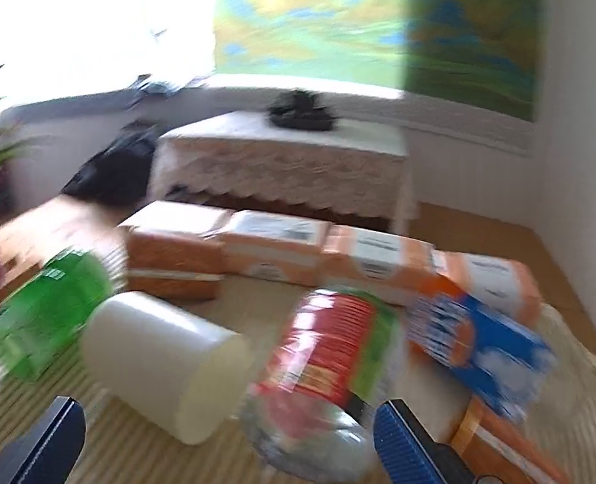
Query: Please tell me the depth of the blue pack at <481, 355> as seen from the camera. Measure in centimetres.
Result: Somewhere near 26.3 cm.
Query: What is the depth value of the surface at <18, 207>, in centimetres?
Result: Looks like 232.0 cm.
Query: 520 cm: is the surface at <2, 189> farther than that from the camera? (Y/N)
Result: N
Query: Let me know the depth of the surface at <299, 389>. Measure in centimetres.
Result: 17.8 cm, roughly.
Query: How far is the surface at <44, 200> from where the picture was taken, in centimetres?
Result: The surface at <44, 200> sits about 223.7 cm away.
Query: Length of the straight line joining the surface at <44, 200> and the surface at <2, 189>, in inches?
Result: ~14.6 in
